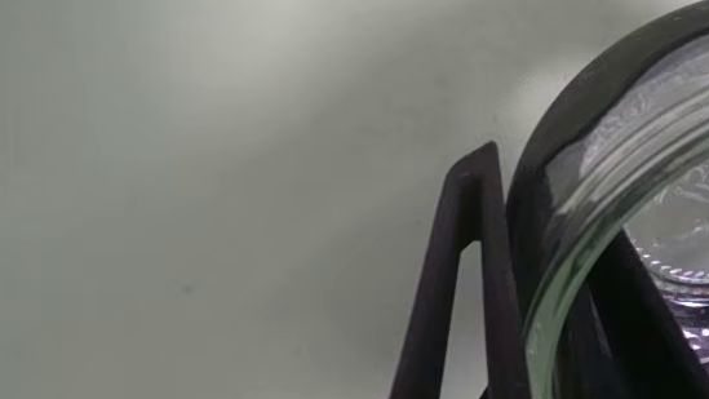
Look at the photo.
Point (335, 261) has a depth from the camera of 18.1 cm.
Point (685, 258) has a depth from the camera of 12.8 cm.
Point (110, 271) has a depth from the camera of 19.0 cm.
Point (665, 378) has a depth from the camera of 7.1 cm.
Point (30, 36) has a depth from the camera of 18.1 cm.
